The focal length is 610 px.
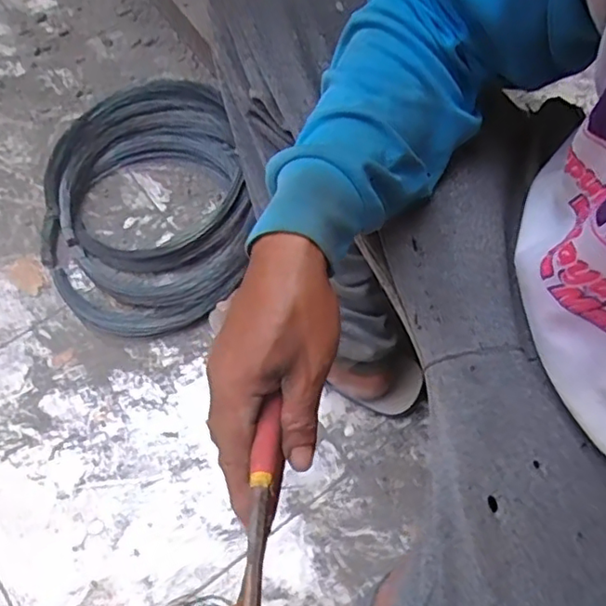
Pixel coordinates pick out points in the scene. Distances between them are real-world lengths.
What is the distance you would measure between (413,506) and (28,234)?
2.022 ft

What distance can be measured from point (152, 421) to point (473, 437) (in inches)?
18.25

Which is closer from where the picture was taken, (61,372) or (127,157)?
(61,372)

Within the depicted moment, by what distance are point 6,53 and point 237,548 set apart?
0.801 m

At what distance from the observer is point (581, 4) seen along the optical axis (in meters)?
0.317

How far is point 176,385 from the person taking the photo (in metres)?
0.765

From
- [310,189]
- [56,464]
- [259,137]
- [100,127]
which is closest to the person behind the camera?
[310,189]

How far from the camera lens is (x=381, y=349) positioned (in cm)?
65.8

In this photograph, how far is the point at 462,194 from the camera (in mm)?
450

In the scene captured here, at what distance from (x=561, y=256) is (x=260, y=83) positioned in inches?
10.63

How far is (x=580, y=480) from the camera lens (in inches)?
15.06

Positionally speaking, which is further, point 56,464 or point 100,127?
point 100,127

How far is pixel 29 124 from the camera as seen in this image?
0.899 m

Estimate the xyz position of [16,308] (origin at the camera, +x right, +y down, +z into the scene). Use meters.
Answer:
(-0.376, 0.007, 0.803)

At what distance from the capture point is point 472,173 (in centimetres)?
46.3

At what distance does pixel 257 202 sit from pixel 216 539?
0.384 m

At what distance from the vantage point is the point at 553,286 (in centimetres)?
36.7

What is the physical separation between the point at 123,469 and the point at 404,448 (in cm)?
33.6

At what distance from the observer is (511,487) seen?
37.4cm

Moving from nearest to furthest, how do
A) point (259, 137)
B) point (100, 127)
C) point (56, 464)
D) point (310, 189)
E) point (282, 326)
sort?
point (282, 326), point (310, 189), point (259, 137), point (56, 464), point (100, 127)

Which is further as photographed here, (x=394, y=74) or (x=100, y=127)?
(x=100, y=127)

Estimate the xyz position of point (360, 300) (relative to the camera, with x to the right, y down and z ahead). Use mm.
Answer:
(59, -2, 633)

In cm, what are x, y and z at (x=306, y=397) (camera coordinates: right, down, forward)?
(0.2, 5.2, 34.0)
